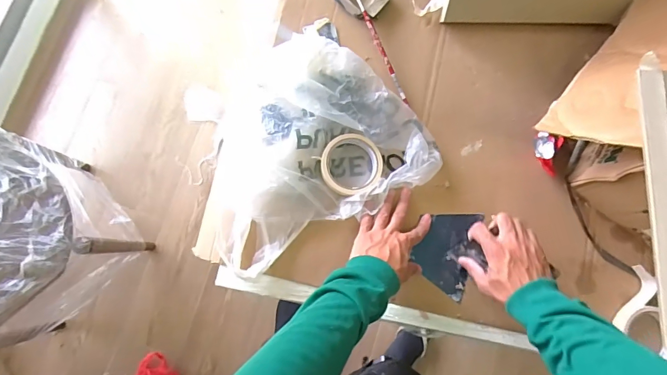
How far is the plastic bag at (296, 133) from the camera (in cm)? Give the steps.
Edge pixels: (218, 253), (428, 131)
True size: about 37.3 cm
Apparent size = sqrt((428 - 218)^2 + (253 - 131)^2) = 243 px
Focal length: about 400 px
Depth = focal length * true size / apparent size = 400 * 37.3 / 243 = 61.4 cm
